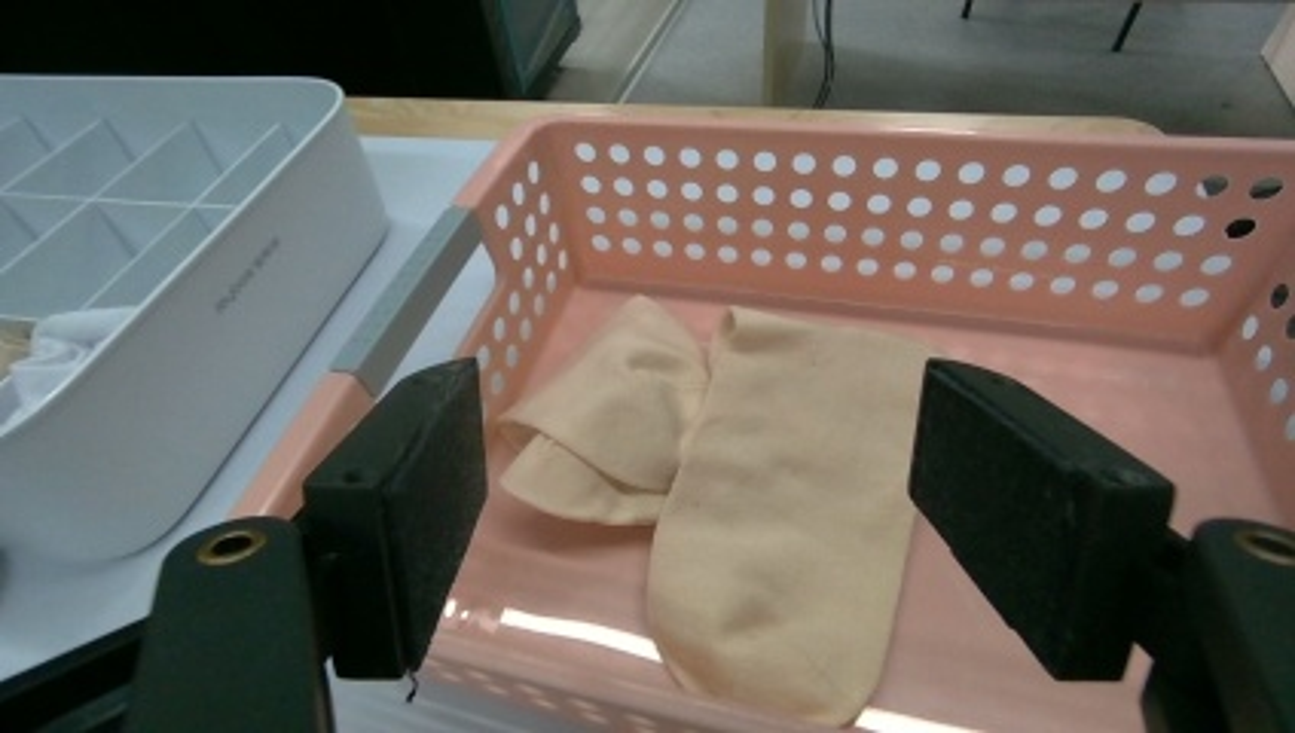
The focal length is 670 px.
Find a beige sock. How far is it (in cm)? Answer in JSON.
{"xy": [780, 545], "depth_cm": 21.5}
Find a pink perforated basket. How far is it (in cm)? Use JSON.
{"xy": [1082, 258], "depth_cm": 25.2}
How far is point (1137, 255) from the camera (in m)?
0.245
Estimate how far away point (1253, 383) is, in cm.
23.3
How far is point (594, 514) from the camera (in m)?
0.221
